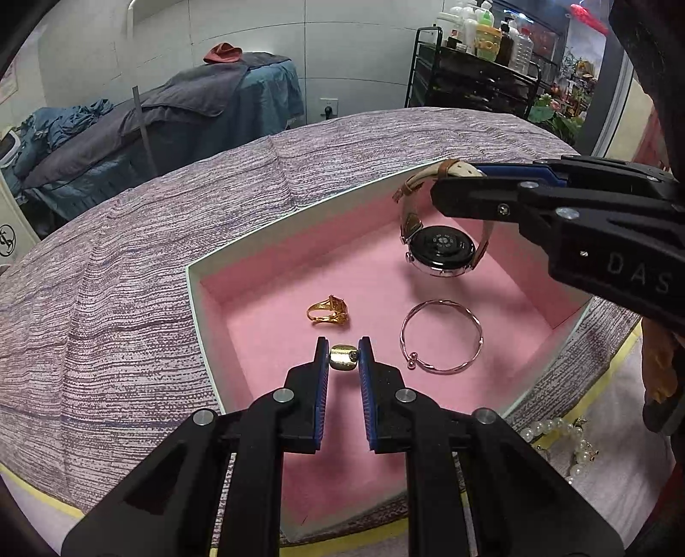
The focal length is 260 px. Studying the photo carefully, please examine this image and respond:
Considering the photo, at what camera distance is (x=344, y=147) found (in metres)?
0.275

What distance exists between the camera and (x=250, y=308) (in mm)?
168

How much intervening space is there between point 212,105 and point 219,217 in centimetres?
52.8

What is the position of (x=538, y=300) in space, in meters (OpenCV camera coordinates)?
(0.141, 0.017, 0.149)

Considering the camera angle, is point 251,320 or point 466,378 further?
point 251,320

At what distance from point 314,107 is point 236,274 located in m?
1.265

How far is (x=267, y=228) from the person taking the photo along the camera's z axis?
0.145 metres

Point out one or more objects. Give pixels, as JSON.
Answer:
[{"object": "ring", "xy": [343, 357]}, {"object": "bangle", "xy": [441, 336]}]

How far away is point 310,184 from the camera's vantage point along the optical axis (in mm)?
236

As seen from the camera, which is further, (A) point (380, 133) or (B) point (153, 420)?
(A) point (380, 133)

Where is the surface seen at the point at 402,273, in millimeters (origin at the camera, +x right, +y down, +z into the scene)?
(42, -2, 178)

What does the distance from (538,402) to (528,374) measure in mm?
39

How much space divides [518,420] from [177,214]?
1.096ft

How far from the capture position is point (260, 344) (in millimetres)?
155

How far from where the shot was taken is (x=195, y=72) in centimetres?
49.8

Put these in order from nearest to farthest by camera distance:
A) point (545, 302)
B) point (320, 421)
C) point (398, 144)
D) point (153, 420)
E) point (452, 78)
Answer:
point (320, 421) → point (153, 420) → point (545, 302) → point (398, 144) → point (452, 78)

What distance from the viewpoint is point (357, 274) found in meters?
0.180

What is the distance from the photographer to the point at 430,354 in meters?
0.146
